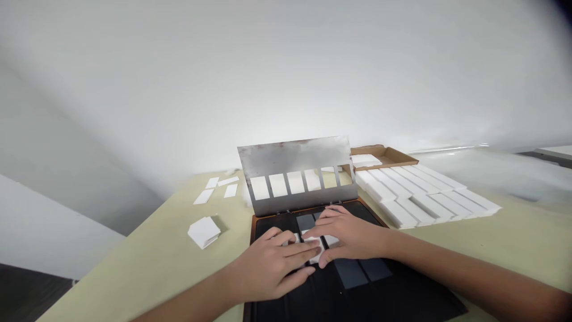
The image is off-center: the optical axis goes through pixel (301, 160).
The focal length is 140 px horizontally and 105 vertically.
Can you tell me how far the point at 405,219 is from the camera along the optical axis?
33.0cm

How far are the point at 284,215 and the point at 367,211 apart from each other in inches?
8.54

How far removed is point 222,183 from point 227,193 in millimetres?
85

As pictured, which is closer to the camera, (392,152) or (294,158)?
(294,158)

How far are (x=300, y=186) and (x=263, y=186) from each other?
9.4 cm

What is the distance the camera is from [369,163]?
595 mm

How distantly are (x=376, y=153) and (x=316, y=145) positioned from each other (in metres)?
0.415

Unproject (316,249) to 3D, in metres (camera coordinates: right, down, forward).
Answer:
(0.030, 0.232, 0.278)

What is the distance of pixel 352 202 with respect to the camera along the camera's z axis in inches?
16.01

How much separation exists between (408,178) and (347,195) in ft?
0.715

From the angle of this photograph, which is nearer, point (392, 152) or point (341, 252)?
point (341, 252)

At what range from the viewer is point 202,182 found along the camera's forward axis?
1.851 feet

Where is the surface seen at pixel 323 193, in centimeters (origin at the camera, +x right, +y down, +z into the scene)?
(6.0, 11.9, 38.6)

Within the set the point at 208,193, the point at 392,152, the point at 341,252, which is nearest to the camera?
the point at 341,252

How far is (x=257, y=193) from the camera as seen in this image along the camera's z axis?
1.172ft

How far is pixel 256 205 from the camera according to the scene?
0.358 m

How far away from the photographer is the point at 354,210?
0.382 meters

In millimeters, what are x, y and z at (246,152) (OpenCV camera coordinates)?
(-132, -26, 338)

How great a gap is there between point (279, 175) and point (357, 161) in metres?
0.389

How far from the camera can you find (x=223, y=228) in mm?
351

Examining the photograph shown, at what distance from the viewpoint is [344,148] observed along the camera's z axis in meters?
0.382

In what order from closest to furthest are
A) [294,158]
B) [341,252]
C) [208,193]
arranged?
1. [341,252]
2. [294,158]
3. [208,193]
